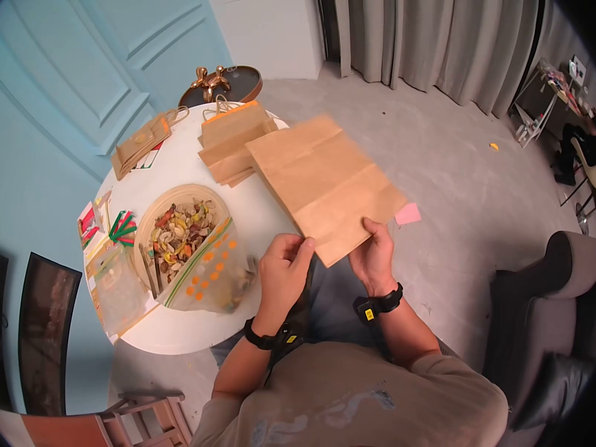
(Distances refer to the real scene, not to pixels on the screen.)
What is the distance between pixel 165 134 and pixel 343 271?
79.3cm

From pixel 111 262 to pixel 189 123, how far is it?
0.579 metres

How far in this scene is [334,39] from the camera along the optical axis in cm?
151.5

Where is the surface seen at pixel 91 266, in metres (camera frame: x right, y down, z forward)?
(-0.718, 0.160, 0.550)

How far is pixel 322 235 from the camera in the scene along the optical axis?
0.386 m

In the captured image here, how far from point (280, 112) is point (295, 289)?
157.8 cm

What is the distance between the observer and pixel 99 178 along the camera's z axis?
768 millimetres

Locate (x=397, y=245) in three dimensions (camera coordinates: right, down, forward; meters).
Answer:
(0.503, 0.112, 1.080)

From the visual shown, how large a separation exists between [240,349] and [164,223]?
1.105 feet

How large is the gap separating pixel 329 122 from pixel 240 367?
525mm

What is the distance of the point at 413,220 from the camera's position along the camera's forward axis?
1.091 meters

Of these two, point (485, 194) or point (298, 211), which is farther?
point (485, 194)

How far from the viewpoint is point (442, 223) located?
107.6 centimetres

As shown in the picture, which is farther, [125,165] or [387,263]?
[125,165]

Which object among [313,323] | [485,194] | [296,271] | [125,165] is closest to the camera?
[296,271]

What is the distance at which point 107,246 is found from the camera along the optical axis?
0.573 m

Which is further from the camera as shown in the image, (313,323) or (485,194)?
(485,194)

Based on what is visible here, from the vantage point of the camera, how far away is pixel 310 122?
0.444 meters

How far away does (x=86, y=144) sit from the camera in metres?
0.666

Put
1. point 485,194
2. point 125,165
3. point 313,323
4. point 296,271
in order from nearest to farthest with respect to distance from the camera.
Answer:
point 296,271
point 313,323
point 125,165
point 485,194

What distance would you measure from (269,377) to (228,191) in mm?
475

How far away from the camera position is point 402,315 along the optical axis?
0.384 meters

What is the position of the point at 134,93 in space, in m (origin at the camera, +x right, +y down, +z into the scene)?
(-0.796, -0.648, 0.775)
